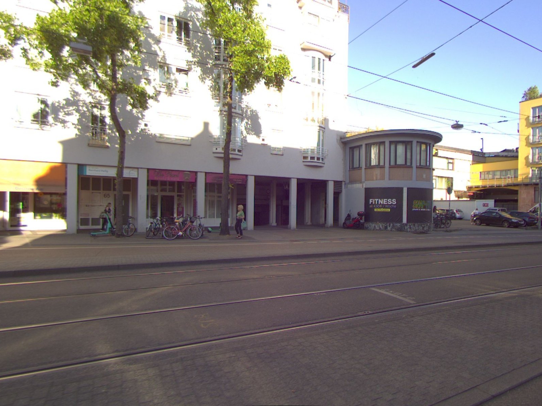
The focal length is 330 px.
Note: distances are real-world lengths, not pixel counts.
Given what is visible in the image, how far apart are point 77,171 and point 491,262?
18567mm

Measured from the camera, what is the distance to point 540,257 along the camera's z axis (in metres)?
10.3

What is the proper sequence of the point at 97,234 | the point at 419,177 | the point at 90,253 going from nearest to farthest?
the point at 90,253 → the point at 97,234 → the point at 419,177

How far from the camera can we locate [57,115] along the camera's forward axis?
17055 millimetres

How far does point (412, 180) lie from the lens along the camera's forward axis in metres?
22.4

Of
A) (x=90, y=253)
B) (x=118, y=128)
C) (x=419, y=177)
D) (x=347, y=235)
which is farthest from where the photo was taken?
(x=419, y=177)

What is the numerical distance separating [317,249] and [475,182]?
52.5 m

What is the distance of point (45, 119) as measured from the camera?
55.6 ft

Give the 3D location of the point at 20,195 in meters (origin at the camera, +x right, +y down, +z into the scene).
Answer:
(-15.86, -0.46, 21.89)

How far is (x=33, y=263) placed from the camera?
7881mm

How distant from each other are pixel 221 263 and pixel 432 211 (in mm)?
21956

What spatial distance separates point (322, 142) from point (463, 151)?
40.9 meters

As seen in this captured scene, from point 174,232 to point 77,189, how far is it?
26.7 feet

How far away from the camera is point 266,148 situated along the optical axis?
22464 mm

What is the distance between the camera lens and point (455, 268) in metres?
8.38

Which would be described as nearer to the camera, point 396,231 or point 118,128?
point 118,128

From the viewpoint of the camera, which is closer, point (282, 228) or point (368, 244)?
point (368, 244)

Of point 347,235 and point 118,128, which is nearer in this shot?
point 118,128

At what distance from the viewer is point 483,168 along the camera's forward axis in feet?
173

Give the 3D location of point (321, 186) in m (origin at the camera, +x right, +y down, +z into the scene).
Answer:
(4.30, -1.35, 28.12)

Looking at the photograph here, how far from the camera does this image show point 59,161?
17.1m

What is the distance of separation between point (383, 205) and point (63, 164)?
786 inches

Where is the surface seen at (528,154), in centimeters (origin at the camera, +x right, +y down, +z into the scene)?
(3670, -664, 4599)
